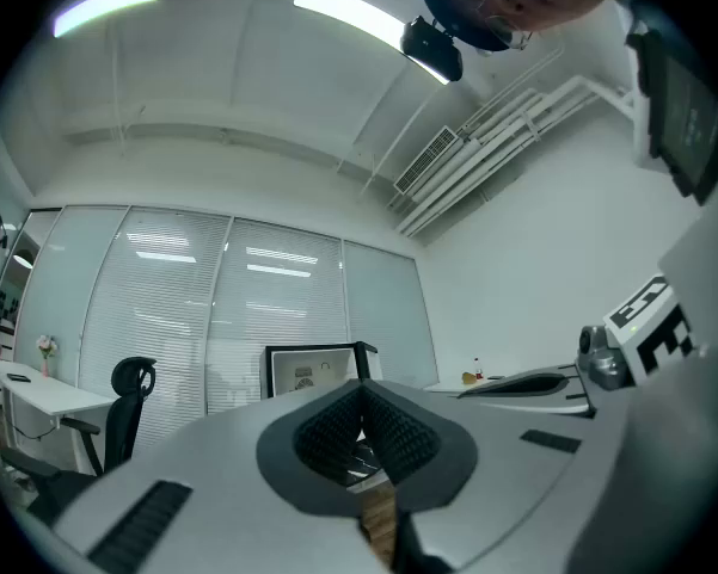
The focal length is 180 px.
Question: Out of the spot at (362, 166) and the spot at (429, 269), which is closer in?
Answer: Looks like the spot at (362, 166).

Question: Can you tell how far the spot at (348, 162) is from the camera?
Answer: It's about 2.18 m away.

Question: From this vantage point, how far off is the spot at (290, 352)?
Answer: Approximately 0.68 m.

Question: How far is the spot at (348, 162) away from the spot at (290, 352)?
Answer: Close to 2.48 m.

